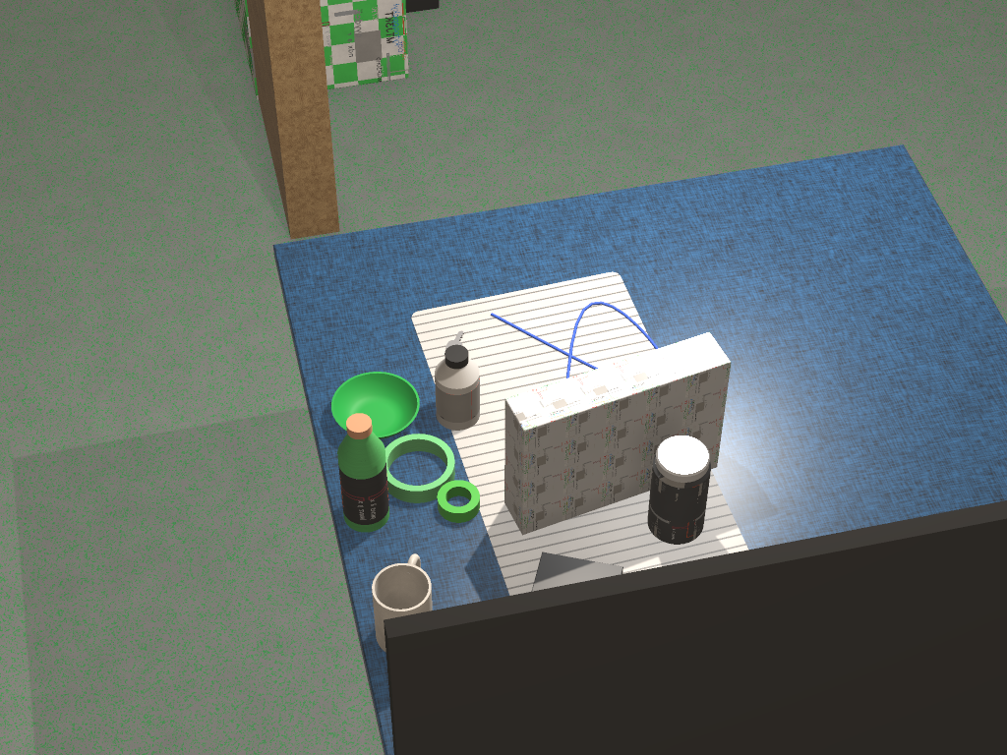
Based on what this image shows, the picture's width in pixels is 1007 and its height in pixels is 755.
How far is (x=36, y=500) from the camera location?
3.471 m

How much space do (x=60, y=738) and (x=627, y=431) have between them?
1.354 m

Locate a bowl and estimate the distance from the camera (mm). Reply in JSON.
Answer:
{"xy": [377, 401], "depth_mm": 2463}

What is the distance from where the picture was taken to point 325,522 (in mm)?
3438

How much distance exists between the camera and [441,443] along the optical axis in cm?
238.9

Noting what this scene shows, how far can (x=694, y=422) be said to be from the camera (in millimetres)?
2303

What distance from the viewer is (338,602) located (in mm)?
3319

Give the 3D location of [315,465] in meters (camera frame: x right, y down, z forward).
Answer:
(-0.352, 0.165, 3.529)

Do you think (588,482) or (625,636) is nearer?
(625,636)

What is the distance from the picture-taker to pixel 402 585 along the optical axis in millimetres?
2205

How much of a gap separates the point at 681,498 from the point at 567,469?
0.141 meters

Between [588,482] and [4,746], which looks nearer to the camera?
[588,482]

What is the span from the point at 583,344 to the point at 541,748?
0.812 meters

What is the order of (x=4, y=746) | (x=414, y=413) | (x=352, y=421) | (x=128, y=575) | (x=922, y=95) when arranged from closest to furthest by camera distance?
1. (x=352, y=421)
2. (x=414, y=413)
3. (x=4, y=746)
4. (x=128, y=575)
5. (x=922, y=95)

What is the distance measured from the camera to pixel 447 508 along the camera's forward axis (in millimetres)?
2324

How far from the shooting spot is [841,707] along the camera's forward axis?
1.916 m

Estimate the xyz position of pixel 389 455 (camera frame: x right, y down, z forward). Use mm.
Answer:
(-143, 99, 2381)

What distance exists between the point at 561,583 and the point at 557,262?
1.865 feet
